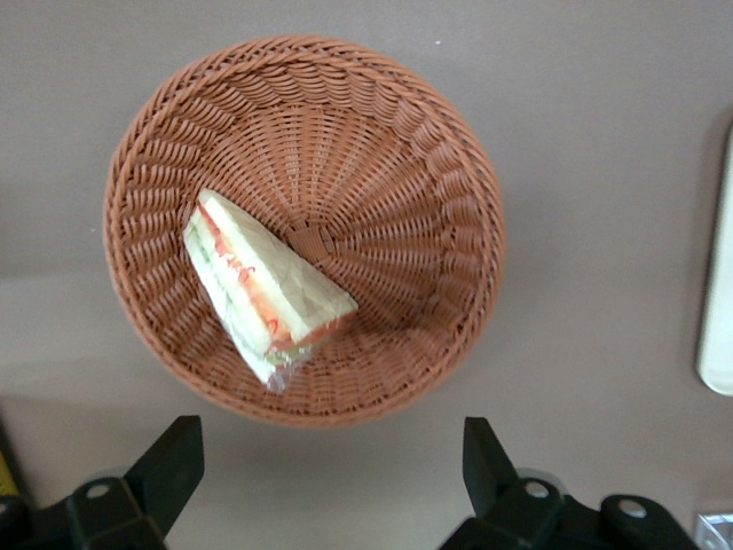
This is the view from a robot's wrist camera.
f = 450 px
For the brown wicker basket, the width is 0.286m.
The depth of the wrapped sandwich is 0.276m.
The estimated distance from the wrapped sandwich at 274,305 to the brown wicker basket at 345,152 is 0.138m.
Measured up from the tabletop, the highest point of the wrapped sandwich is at 0.129m.
